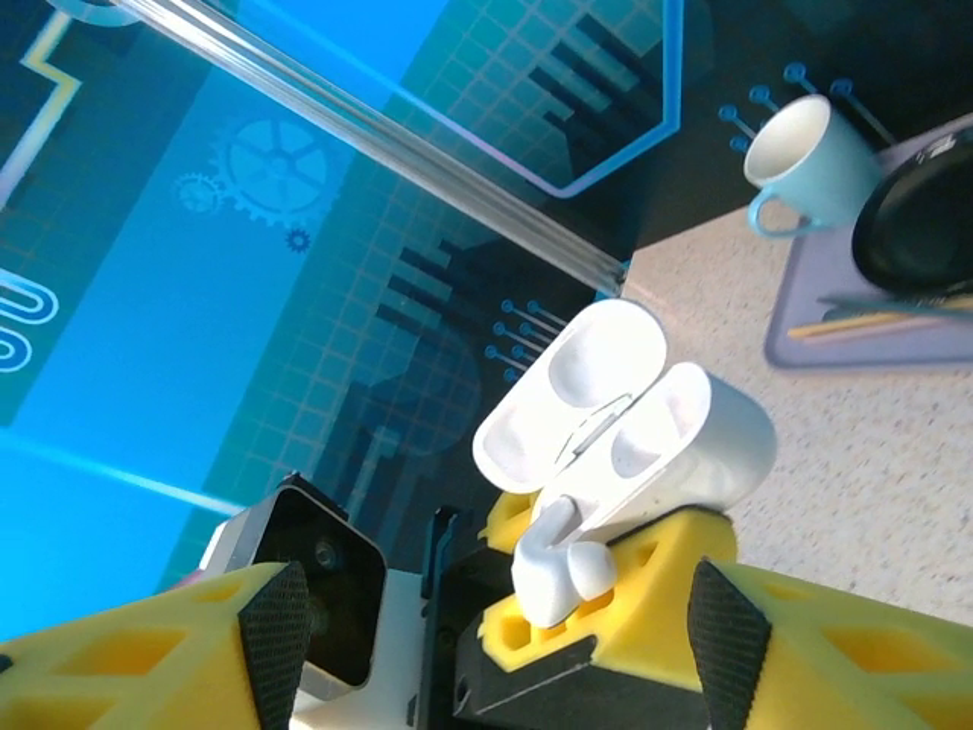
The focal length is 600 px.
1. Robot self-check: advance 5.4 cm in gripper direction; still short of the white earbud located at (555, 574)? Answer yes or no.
no
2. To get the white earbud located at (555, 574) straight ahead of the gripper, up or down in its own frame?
down
